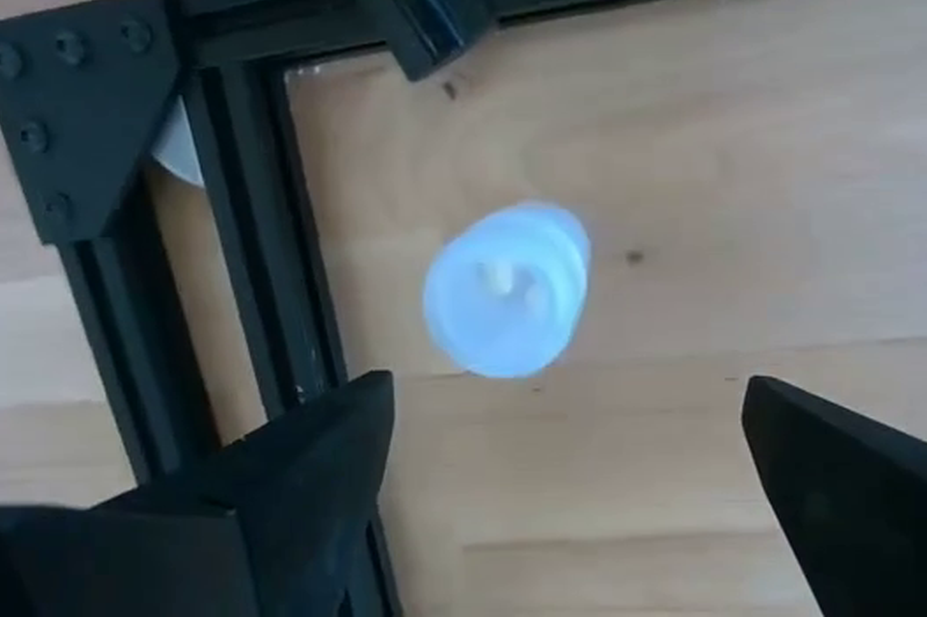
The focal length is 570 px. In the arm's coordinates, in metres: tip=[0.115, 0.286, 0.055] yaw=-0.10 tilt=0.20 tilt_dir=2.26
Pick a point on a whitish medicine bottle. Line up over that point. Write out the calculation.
Whitish medicine bottle: at (505, 313)
Spot straight below the gripper: (584, 323)
Error right in the image ≈ -0.014 m
Error up in the image ≈ 0.016 m
Image right, in the arm's axes = (cos(yaw), sin(yaw)) = (cos(-0.10), sin(-0.10)) = (0.995, -0.100)
Image up, in the arm's axes = (-sin(yaw), cos(yaw)) = (0.100, 0.995)
Move = error right × image right + error up × image up = -0.014 × (0.995, -0.100) + 0.016 × (0.100, 0.995) = (-0.012, 0.017) m
Target = tip + move = (0.115, 0.286) + (-0.012, 0.017) = (0.103, 0.303) m
Length of the move = √((-0.012)² + 0.017²) = 0.021 m
Lined up already (within 0.02 m)? 0.021 ≥ 0.02, so no
